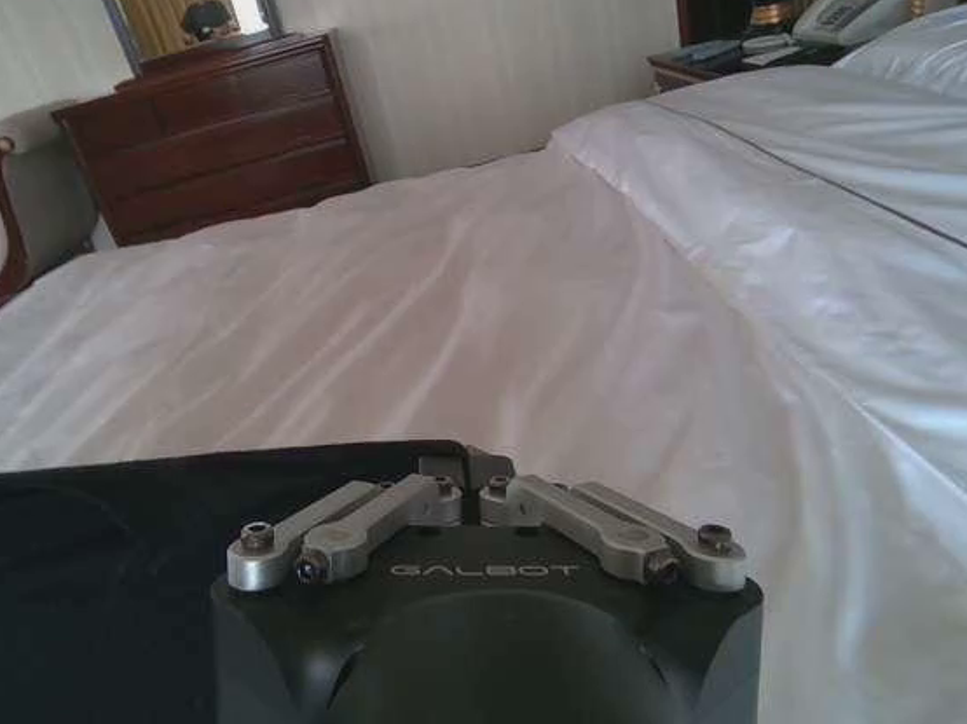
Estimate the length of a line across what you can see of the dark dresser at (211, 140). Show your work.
Physical size: about 112.6 cm
Edge pixels: (86, 175), (346, 104)
Size in the image = sqrt((346 - 86)^2 + (175 - 104)^2) = 270 px
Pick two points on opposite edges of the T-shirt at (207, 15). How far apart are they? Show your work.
Physical size: about 19.6 cm
Edge pixels: (187, 32), (221, 4)
Size in the image = sqrt((221 - 187)^2 + (32 - 4)^2) = 44 px
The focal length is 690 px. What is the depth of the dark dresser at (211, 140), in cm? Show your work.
Distance from the camera = focal length * physical size / size in the image = 690 * 112.6 / 270 = 287.8 cm
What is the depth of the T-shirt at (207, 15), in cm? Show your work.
Distance from the camera = focal length * physical size / size in the image = 690 * 19.6 / 44 = 307.4 cm
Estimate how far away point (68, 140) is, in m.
2.785
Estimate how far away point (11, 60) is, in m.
3.039
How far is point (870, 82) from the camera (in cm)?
108.0
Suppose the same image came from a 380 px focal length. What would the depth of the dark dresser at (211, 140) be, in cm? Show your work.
Distance from the camera = focal length * physical size / size in the image = 380 * 112.6 / 270 = 158.5 cm
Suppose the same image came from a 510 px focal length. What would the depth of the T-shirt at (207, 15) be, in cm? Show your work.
Distance from the camera = focal length * physical size / size in the image = 510 * 19.6 / 44 = 227.2 cm
